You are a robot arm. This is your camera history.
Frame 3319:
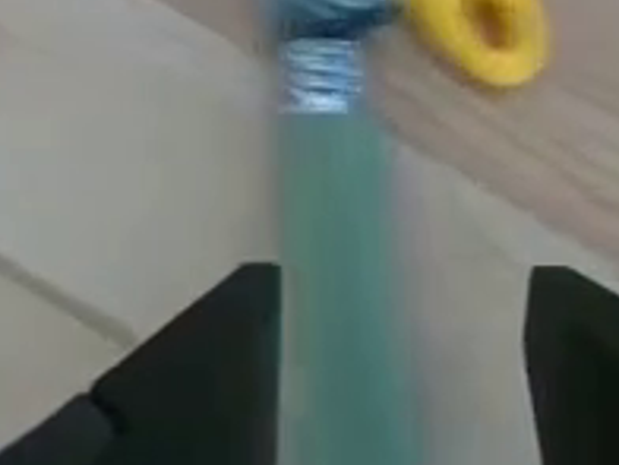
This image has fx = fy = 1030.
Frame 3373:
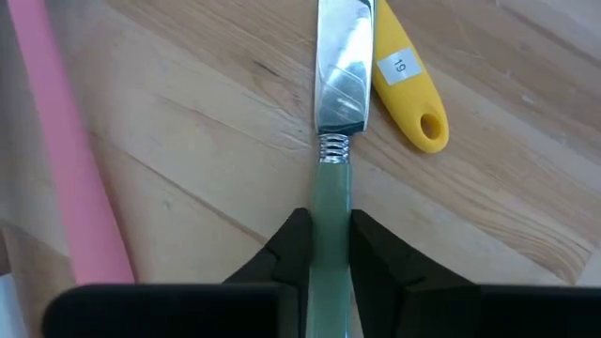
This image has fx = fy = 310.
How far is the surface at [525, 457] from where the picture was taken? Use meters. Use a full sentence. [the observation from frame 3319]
The camera is separated from the surface at [525, 457] by 0.155 meters.
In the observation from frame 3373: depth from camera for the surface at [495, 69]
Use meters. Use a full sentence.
The surface at [495, 69] appears at a camera distance of 0.114 meters.
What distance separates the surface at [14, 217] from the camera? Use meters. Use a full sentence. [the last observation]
The range from the camera to the surface at [14, 217] is 0.110 meters.
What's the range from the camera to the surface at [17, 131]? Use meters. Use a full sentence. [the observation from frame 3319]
Relative to the camera, the surface at [17, 131] sits at a depth of 0.150 meters.
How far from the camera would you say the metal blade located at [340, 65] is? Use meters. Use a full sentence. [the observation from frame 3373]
From the lens, the metal blade located at [340, 65] is about 0.103 meters away.
